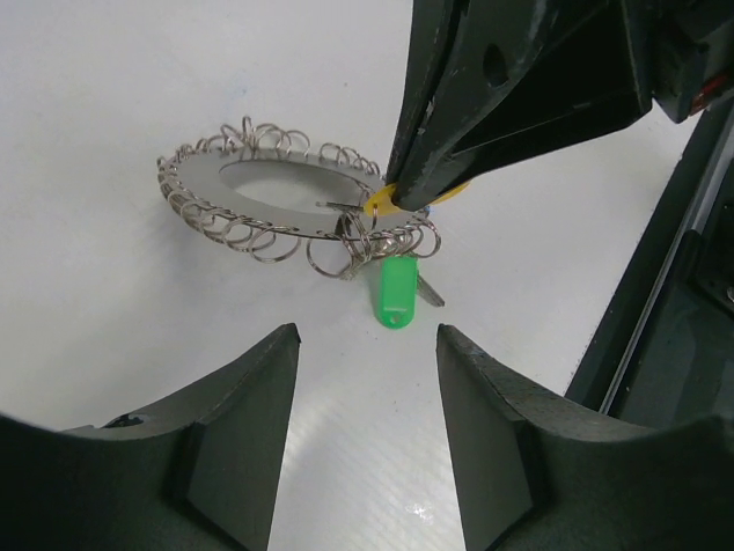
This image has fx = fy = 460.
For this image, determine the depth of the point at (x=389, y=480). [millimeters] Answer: ~245 mm
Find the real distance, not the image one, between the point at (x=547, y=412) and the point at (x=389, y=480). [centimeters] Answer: ~18.9 cm
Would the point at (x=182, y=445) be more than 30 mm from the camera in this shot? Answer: yes
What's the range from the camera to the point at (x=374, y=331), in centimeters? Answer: ~27.6 cm
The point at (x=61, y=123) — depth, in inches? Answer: ~10.7 in
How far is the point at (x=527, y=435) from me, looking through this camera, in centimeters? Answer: ~6.6 cm
